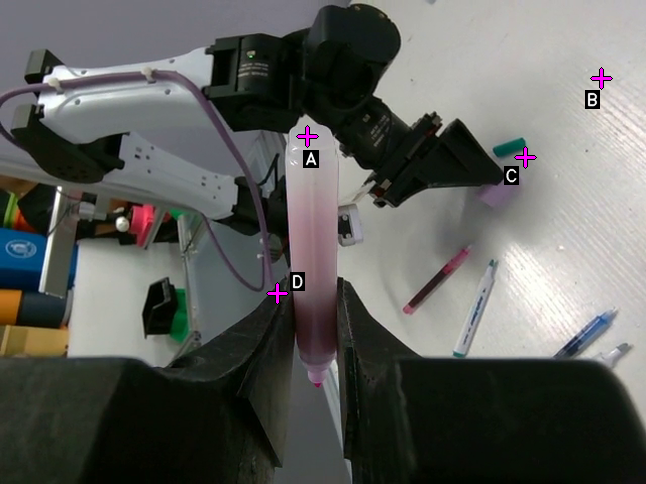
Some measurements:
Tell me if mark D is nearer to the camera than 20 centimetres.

yes

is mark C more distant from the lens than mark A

yes

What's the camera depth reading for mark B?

It's roughly 36.4 centimetres from the lens.

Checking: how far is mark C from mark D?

It's about 37.3 centimetres.

